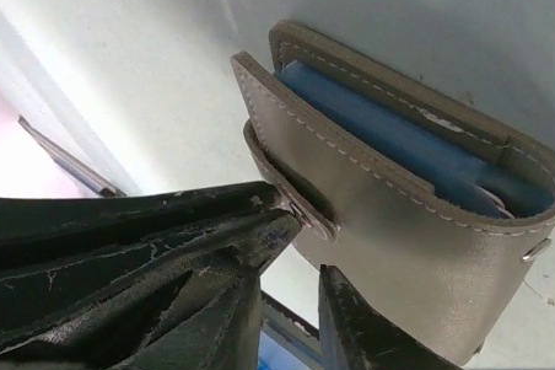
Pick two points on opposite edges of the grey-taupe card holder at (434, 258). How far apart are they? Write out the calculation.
Real size: about 7.5 cm
Edges: (238, 82), (526, 273)
Size in pixels = sqrt((526 - 238)^2 + (273 - 82)^2) = 346 px
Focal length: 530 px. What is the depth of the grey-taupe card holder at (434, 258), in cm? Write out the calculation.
Depth = focal length * real size / size in pixels = 530 * 7.5 / 346 = 11.5 cm
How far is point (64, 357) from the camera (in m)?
0.12
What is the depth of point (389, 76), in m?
0.11
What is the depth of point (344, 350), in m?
0.09
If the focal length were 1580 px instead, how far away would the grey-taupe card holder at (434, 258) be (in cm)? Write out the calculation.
Depth = focal length * real size / size in pixels = 1580 * 7.5 / 346 = 34.2 cm
